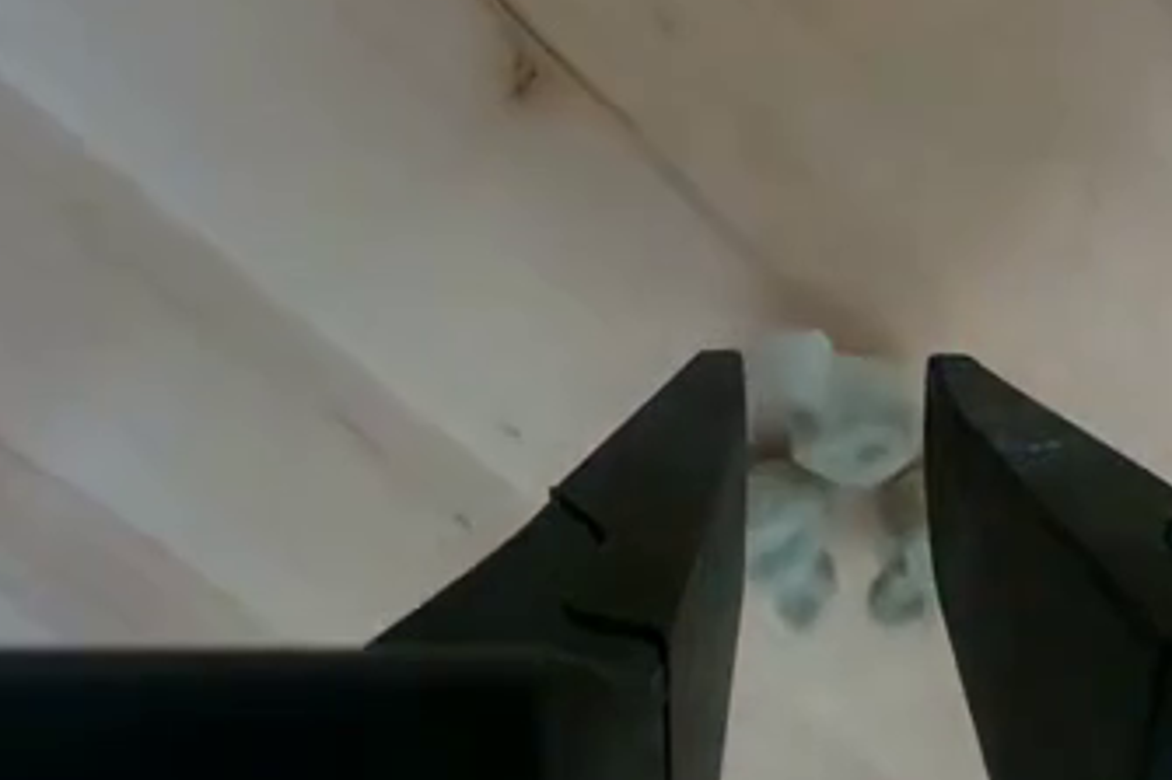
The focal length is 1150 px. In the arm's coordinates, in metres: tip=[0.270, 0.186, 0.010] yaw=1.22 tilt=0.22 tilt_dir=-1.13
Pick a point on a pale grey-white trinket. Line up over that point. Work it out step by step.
Pale grey-white trinket: at (837, 435)
Going straight down, the gripper lands at: (868, 348)
Error right in the image ≈ -0.003 m
Error up in the image ≈ -0.011 m
Image right, in the arm's axes = (cos(yaw), sin(yaw)) = (cos(1.22), sin(1.22)) = (0.344, 0.939)
Image up, in the arm's axes = (-sin(yaw), cos(yaw)) = (-0.939, 0.344)
Move = error right × image right + error up × image up = -0.003 × (0.344, 0.939) + (-0.011) × (-0.939, 0.344) = (0.009, -0.007) m
Target = tip + move = (0.270, 0.186) + (0.009, -0.007) = (0.279, 0.179) m
Distance to move = √(0.009² + (-0.007)²) = 0.011 m
Lined up before the move (within 0.02 m)? 0.011 < 0.02, so yes
